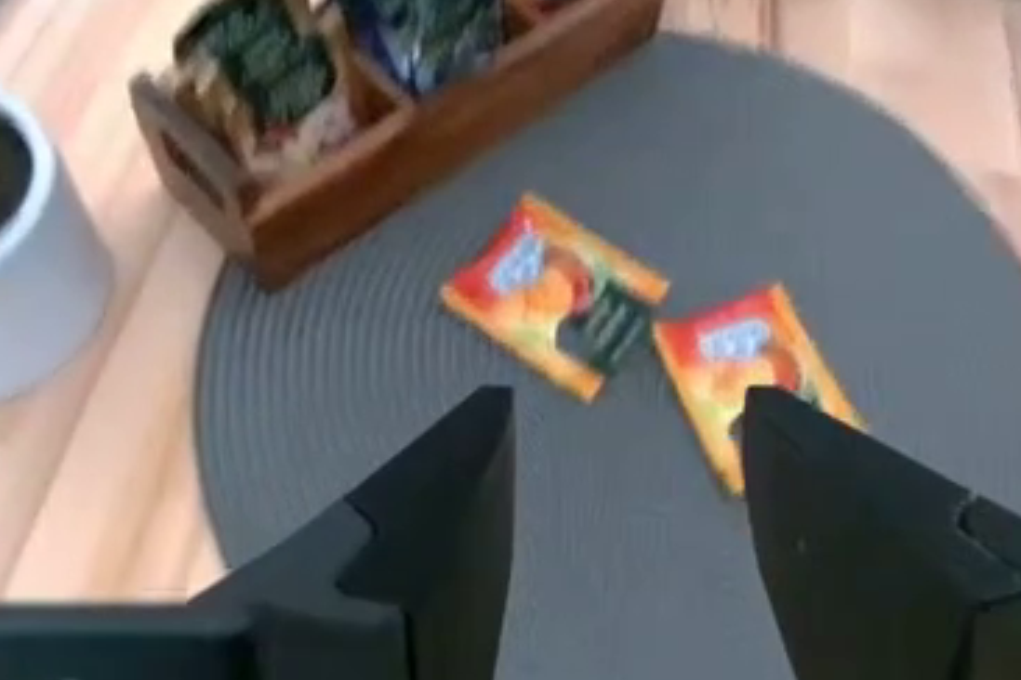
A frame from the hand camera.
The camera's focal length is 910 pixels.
Prompt: In the wrist camera image, does the orange-yellow tea sachet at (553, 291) need to be moved right or left to be at the wooden tray at (280, 224)?
Response: left

Prompt: Is the width of the orange-yellow tea sachet small enough for fingers that open to 7 inches?
Response: yes

